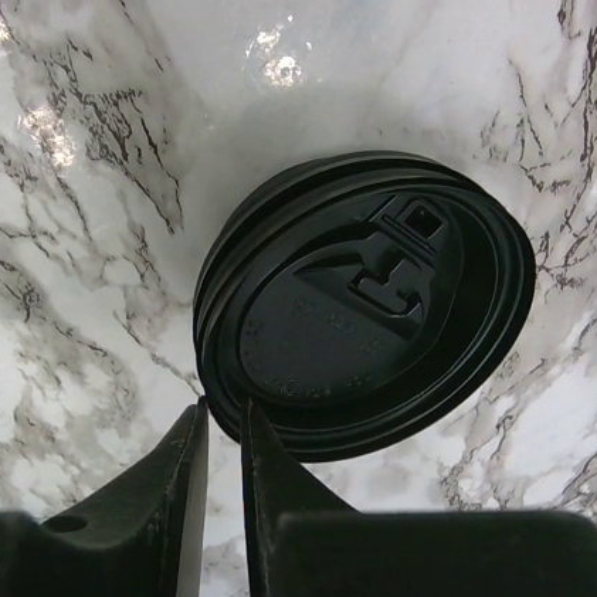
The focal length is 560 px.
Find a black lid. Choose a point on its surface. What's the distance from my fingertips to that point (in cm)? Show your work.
Where the fingertips would meet: pixel (223, 417), depth ~ 14.9 cm
Black lid: pixel (363, 294), depth ~ 15.8 cm
Ahead = object depth - fingertip depth = 15.8 - 14.9 = 0.9 cm
Right of the fingertips ~ 3.9 cm
Down from the fingertips ~ -3.4 cm
Total distance = sqrt(ahead**2 + right**2 + down**2) = sqrt(0.9**2 + 3.9**2 + (-3.4)**2) = 5.3 cm
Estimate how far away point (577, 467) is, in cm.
27.3
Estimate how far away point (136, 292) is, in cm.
16.7
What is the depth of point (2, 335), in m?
0.171
